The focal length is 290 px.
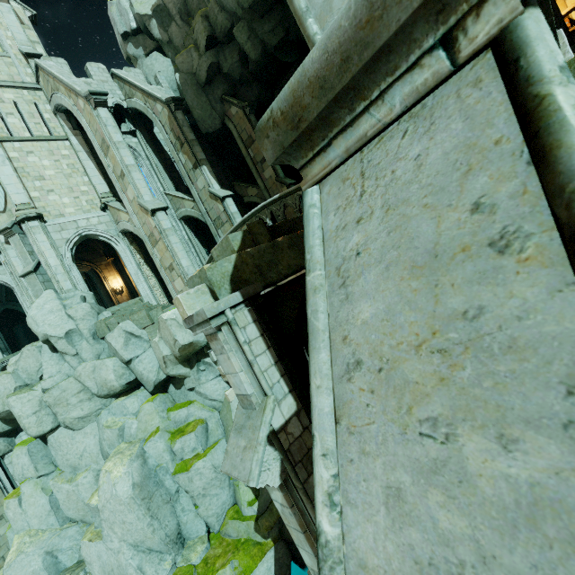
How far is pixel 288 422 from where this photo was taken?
443 centimetres

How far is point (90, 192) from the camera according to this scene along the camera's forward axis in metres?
18.3

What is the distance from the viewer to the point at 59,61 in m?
18.1

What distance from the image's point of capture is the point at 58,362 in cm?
1491

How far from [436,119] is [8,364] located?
21455mm

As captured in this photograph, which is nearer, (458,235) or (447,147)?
(458,235)

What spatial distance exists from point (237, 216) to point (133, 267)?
7.52 meters

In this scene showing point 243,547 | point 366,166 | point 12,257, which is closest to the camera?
point 366,166

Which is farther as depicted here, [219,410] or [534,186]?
[219,410]

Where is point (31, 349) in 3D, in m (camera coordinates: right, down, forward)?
(-13.47, 3.24, 15.15)

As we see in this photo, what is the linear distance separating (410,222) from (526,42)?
43 centimetres

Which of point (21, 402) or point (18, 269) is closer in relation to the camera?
point (21, 402)

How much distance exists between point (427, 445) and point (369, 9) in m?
1.13

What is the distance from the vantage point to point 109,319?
50.1 ft

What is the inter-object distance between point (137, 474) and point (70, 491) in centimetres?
499

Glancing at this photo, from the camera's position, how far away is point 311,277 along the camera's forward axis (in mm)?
1061

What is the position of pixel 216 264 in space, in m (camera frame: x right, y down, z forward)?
(-1.14, -0.37, 4.59)

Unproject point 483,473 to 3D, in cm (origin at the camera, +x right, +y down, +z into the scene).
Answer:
(39, 37, 57)

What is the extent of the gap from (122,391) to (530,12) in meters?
17.9

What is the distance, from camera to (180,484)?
43.2 ft

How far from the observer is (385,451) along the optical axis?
743 millimetres

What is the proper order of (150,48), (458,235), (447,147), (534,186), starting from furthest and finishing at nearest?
(150,48)
(447,147)
(458,235)
(534,186)

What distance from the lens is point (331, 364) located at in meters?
0.95
